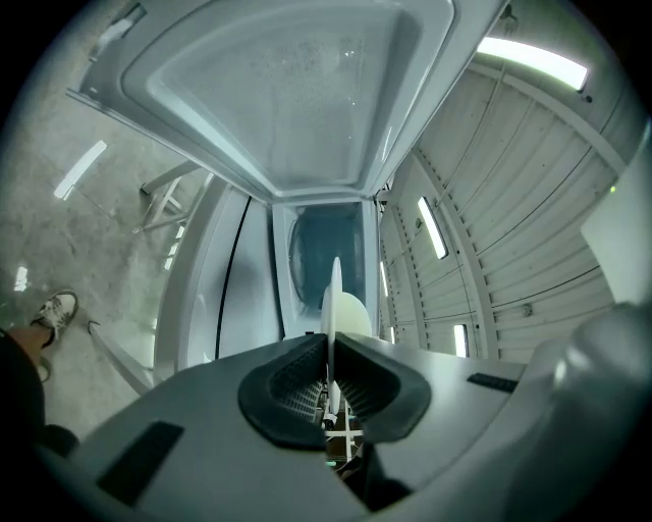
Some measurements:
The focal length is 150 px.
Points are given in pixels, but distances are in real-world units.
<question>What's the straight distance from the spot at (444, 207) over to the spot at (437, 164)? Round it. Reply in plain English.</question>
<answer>roughly 1.0 meters</answer>
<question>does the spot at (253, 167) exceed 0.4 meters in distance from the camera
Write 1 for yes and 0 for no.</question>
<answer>0</answer>
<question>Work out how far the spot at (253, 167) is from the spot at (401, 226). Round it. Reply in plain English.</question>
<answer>roughly 4.6 meters</answer>
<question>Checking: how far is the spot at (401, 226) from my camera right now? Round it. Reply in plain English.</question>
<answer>4.1 meters.</answer>
